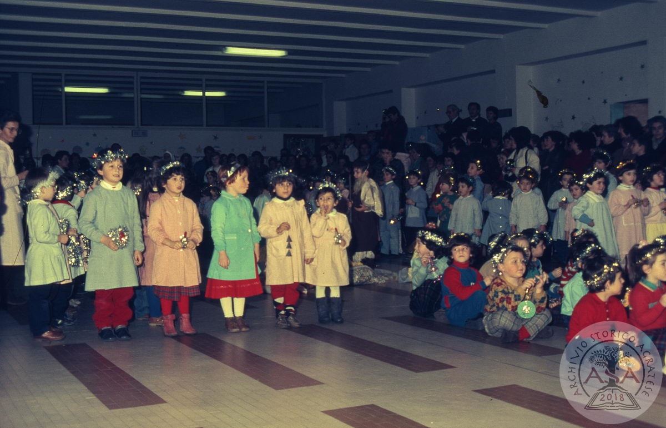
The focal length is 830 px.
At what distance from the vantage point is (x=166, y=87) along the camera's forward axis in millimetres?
24016

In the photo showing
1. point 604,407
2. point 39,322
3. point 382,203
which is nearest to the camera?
point 604,407

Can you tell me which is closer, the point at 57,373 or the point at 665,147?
the point at 57,373

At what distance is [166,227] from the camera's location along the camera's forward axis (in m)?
8.11

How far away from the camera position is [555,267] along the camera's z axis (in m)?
12.7

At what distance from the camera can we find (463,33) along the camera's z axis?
16.4 m

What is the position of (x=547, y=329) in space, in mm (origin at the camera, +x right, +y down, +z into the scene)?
(1997, 1072, 7742)

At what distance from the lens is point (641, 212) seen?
10312 mm

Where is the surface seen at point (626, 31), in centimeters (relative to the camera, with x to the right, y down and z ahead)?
(500, -310, 1413)

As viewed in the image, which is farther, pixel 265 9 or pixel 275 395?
pixel 265 9

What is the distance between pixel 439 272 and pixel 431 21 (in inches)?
299

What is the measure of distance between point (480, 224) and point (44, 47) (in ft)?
34.8

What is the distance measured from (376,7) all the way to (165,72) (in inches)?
376

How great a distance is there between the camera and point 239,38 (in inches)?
664

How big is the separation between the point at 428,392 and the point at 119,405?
214 centimetres

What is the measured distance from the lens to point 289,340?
7887 mm

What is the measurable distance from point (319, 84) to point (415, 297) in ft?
53.5

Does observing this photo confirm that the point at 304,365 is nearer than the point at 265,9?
Yes

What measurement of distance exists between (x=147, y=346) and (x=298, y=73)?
15.1m

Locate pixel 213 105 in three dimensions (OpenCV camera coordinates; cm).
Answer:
(-366, -333, 2555)

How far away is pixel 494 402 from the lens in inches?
220

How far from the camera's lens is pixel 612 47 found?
1460cm

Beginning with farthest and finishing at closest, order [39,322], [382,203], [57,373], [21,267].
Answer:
[382,203] → [21,267] → [39,322] → [57,373]
